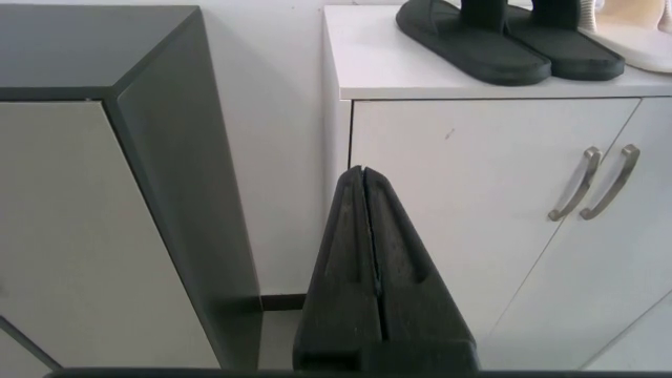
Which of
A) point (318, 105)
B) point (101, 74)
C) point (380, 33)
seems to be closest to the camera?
point (101, 74)

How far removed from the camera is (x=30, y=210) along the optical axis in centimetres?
32.8

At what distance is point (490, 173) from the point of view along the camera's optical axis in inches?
14.46

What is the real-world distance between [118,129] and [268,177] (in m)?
0.383

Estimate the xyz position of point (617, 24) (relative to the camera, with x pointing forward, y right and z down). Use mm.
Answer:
(460, 382, -226)

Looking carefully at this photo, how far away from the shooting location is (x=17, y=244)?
1.163 ft

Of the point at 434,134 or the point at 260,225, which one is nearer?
the point at 434,134

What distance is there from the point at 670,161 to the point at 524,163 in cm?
16.5

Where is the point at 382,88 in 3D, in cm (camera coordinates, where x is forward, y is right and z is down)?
(32.7, 4.6, -9.8)

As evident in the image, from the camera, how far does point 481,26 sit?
39.7 centimetres

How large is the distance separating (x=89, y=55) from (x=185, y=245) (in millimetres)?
221

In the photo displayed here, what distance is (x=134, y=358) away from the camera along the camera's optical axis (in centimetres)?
53.0

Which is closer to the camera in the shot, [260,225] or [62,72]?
[62,72]

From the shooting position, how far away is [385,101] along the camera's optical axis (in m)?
0.320

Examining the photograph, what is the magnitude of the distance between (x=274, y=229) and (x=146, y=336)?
0.327m

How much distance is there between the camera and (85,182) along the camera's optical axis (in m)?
0.312

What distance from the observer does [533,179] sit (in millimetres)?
376

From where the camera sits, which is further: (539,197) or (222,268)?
(222,268)

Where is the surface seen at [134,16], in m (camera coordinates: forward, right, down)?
(0.426, -0.249, -0.219)

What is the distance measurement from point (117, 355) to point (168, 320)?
0.452 feet

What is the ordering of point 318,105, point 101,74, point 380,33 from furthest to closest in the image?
point 318,105 → point 380,33 → point 101,74

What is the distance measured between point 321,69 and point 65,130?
14.34 inches

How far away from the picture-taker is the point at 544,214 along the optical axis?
41.3cm
